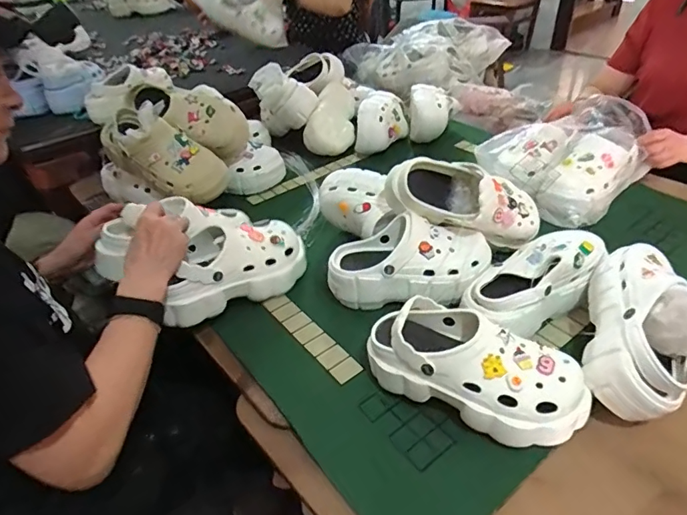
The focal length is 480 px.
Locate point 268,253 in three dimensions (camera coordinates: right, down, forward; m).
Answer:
(-0.117, -0.007, 0.748)

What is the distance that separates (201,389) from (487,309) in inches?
17.03

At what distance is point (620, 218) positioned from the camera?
33.60 inches

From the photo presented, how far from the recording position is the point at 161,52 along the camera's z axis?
164.7cm

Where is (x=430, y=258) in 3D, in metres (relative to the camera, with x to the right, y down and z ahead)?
(0.127, 0.001, 0.702)

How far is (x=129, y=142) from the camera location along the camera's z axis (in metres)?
0.898

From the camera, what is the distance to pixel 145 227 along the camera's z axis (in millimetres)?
663

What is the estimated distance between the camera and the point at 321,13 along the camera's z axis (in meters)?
1.735

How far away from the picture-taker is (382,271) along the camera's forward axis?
696 millimetres

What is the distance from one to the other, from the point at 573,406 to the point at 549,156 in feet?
1.758

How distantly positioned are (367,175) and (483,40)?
0.954 metres

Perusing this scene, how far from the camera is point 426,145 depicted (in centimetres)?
116.2

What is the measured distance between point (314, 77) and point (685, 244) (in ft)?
2.969

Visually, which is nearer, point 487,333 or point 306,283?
point 487,333

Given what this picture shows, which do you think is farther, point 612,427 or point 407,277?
point 407,277

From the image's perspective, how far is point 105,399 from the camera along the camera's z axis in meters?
0.514

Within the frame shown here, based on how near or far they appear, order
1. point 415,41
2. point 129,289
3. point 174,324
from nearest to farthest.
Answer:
point 129,289 → point 174,324 → point 415,41

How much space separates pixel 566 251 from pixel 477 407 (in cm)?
27.1

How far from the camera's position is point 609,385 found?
53.8 centimetres

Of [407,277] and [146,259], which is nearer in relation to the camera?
[146,259]

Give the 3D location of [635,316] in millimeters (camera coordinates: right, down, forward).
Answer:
(338, 68, 553)

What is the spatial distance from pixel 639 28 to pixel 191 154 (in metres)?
1.047

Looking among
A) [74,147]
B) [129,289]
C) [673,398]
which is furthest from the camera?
[74,147]
